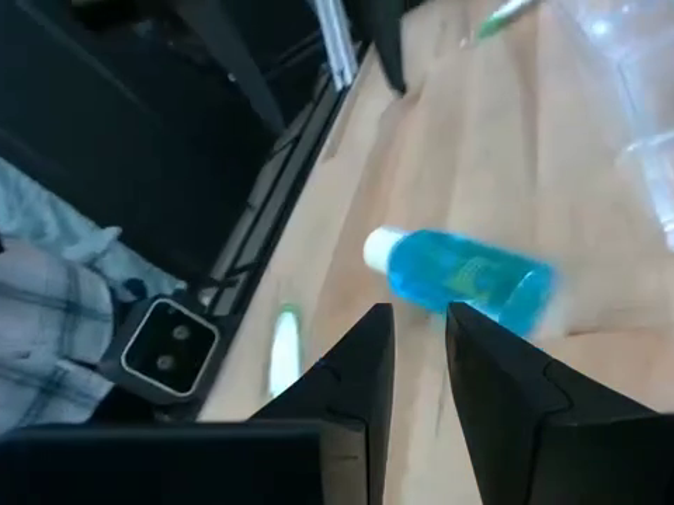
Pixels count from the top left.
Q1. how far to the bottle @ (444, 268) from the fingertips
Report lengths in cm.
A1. roughly 7 centimeters

